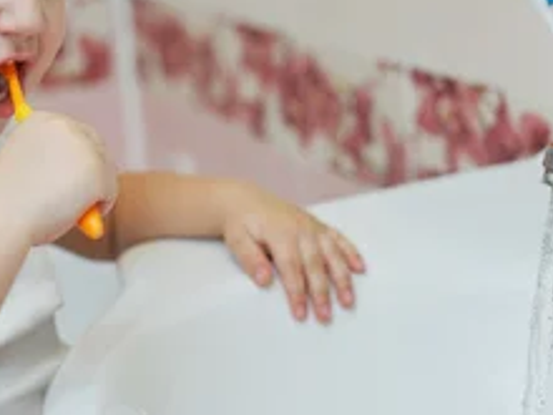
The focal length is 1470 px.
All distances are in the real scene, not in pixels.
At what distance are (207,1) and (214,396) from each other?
88cm

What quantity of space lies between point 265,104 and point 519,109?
0.50 m

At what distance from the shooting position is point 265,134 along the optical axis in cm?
156

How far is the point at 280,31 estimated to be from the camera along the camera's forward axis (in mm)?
1468

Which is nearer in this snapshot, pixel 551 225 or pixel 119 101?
pixel 551 225

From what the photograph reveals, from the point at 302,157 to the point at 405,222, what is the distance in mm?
560

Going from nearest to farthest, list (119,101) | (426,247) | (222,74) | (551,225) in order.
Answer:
(551,225) → (426,247) → (222,74) → (119,101)

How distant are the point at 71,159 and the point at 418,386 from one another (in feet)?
0.83

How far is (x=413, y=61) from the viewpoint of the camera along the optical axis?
1218 millimetres

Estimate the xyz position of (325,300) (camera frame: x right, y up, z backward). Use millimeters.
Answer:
(28, -54, -857)

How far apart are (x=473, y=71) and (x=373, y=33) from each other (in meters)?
0.17

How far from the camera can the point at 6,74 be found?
0.86 metres

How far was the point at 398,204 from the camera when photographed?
955 mm

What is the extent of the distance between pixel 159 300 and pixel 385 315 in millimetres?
133

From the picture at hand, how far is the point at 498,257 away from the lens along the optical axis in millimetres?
872

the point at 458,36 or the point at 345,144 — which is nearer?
the point at 458,36

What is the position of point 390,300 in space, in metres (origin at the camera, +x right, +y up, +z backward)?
(0.07, -0.05, -0.87)

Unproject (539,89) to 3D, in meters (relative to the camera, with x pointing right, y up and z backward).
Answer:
(0.19, 0.08, -1.04)

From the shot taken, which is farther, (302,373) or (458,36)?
(458,36)

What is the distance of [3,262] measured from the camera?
28.7 inches

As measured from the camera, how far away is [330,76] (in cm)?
138

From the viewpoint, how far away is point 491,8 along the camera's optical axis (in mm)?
1090

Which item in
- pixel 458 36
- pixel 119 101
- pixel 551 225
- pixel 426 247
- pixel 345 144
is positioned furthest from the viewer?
pixel 119 101
